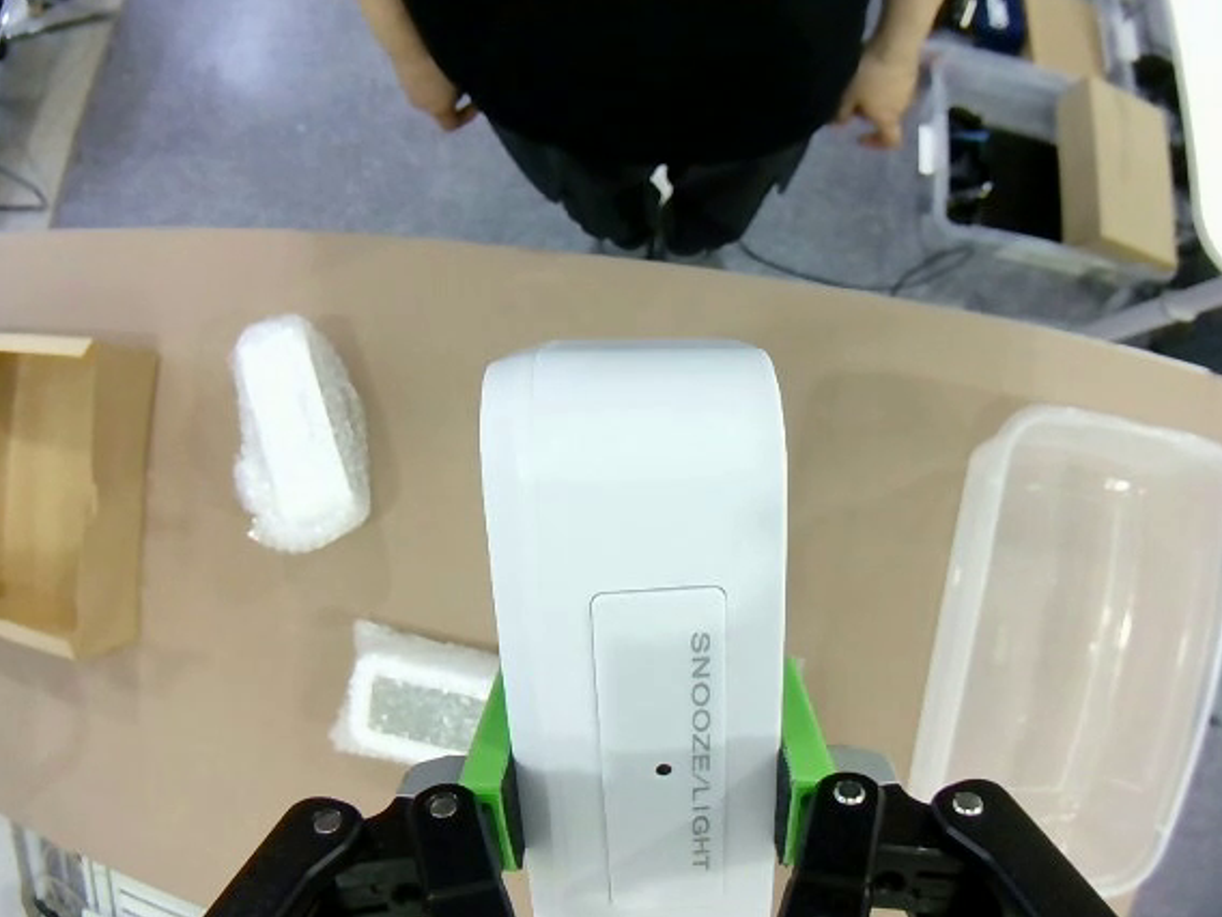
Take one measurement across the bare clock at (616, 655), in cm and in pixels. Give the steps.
True span ≈ 4.1 cm
Edge pixels: (502, 655), (782, 655)
Span in pixels = 782 - 502 = 280 px
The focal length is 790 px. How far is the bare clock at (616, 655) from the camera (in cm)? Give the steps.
Distance = focal length · true span / span in pixels = 790 · 4.1 / 280 = 11.6 cm
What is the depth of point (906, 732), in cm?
54.2
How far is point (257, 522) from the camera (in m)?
0.480
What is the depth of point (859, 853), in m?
0.091
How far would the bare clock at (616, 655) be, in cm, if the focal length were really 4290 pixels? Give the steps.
Distance = focal length · true span / span in pixels = 4290 · 4.1 / 280 = 62.8 cm
